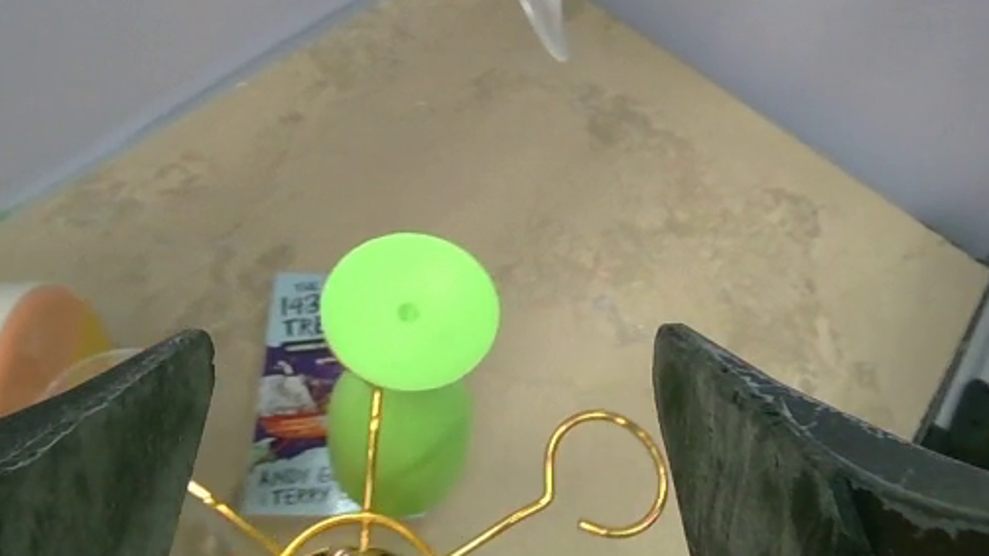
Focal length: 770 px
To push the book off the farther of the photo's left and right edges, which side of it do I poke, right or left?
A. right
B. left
B

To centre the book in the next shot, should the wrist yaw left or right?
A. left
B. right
A

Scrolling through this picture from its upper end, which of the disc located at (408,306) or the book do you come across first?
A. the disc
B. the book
A

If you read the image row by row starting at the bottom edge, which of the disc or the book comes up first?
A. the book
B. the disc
A

